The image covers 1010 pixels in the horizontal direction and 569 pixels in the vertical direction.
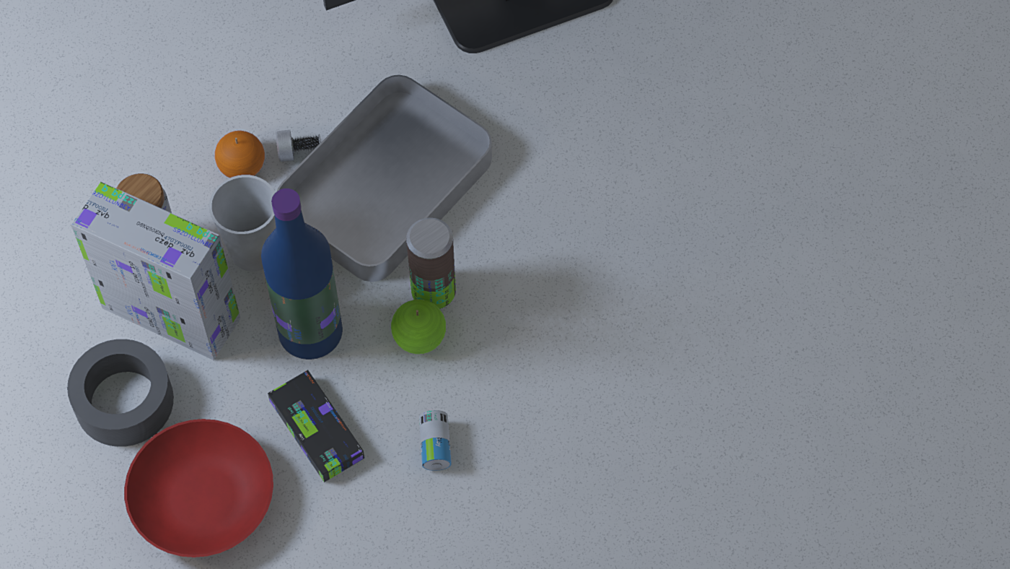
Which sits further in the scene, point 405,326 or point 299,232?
point 405,326

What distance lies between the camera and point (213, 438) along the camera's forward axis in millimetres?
2401

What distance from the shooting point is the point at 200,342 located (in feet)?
7.998

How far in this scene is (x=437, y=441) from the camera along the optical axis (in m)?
2.381

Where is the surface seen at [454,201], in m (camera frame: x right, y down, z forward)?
(-0.061, -0.101, 2.558)

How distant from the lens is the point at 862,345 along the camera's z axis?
2.472 meters

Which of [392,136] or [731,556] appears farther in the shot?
[392,136]

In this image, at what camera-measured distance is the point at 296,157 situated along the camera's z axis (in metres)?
2.598

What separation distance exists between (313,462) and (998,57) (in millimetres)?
1007

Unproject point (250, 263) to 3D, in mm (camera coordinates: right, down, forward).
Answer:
(-301, -24, 2502)

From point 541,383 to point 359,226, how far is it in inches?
11.85

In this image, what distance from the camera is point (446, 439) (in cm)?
238.9

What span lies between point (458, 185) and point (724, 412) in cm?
42.1

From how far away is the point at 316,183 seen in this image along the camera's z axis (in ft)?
8.455

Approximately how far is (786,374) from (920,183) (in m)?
0.314

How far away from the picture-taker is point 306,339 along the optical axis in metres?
2.420

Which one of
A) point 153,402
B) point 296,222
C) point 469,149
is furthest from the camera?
point 469,149
